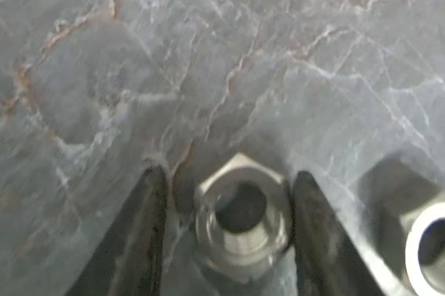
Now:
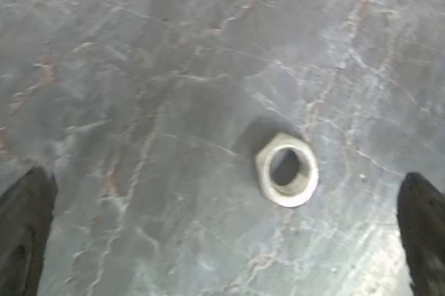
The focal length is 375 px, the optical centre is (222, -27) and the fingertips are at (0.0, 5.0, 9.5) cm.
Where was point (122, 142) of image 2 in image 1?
[195, 134]
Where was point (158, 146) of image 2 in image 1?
[246, 153]
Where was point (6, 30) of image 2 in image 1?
out of view
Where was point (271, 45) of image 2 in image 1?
[434, 52]
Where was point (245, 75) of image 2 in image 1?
[388, 85]
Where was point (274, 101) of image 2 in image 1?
[425, 136]
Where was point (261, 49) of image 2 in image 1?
[419, 54]
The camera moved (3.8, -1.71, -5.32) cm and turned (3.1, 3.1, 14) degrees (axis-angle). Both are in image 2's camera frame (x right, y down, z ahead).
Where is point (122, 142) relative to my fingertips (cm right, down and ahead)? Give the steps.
Match in image 1: (195, 134)
Lens distortion: small
Without the rotation = (195, 134) rotated by (-3.1, -3.1, -14) degrees = (217, 163)
Parallax in x = 217 - 122 = 95 px
Pixels from centre = 217 - 222 = -5 px
Depth = (focal length * move right - pixels from centre * move ahead) / parallax = (375 * 3.8 - (-5) * (-5.32)) / 95 = (1425 - 26.6) / 95 = 1398.4 / 95 = 14.7 cm
Right of the camera: about -3.9 cm
Down from the camera: about 6.2 cm
From the fingertips = (right, down, depth) - fingertips = (-3.9, 6.2, 14.7) - (0.0, 5.0, 9.5) = (-3.9, 1.2, 5.2) cm
Between the fingers? no
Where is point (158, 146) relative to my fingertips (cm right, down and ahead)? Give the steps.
Match in image 1: (246, 153)
Lens distortion: small
Without the rotation = (246, 153) rotated by (-3.1, -3.1, -14) degrees = (273, 168)
Parallax in x = 273 - 158 = 115 px
Pixels from centre = 273 - 222 = 51 px
Depth = (focal length * move right - pixels from centre * move ahead) / parallax = (375 * 3.8 - 51 * (-5.32)) / 115 = (1425 - (-271.32)) / 115 = 1696.32 / 115 = 14.8 cm
Right of the camera: about -2.5 cm
Down from the camera: about 6.4 cm
From the fingertips = (right, down, depth) - fingertips = (-2.5, 6.4, 14.8) - (0.0, 5.0, 9.5) = (-2.5, 1.4, 5.3) cm
Between the fingers? no
